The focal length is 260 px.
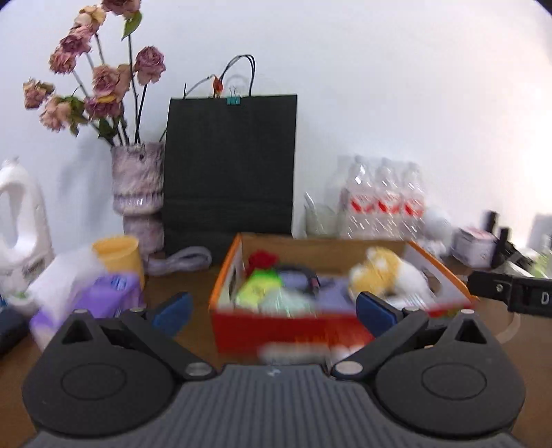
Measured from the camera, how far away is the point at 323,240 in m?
0.47

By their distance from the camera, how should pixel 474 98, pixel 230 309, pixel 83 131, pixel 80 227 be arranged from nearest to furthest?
pixel 230 309 < pixel 474 98 < pixel 83 131 < pixel 80 227

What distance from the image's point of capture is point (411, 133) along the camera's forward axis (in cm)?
51.5

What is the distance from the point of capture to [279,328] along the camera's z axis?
254 millimetres

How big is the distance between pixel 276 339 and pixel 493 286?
0.22 m

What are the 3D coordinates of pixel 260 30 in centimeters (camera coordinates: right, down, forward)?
(-3.3, -46.0, 46.2)

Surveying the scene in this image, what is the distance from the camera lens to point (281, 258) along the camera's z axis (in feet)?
1.55

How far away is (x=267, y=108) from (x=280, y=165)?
0.11 m

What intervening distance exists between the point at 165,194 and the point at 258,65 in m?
0.35

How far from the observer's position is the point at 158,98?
519 mm

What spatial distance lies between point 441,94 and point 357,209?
0.38 meters

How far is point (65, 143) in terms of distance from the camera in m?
0.57

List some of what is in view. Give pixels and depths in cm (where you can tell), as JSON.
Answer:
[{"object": "green packet", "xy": [259, 289]}, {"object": "purple tissue pack", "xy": [86, 296], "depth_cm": 23.1}, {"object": "orange-and-red cardboard box", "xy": [293, 327], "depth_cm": 25.3}, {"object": "black paper bag", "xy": [229, 172], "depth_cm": 46.3}, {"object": "yellow-and-white plush toy", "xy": [390, 272], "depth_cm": 36.4}, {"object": "yellow cup", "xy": [117, 255], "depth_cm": 34.2}]

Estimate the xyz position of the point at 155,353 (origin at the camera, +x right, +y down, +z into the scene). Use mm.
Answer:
(-35, 36, 64)

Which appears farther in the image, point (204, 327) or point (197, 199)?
point (197, 199)

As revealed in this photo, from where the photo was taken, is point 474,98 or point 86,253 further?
point 474,98

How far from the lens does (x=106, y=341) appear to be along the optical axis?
63 mm

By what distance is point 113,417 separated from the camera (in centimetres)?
3.6
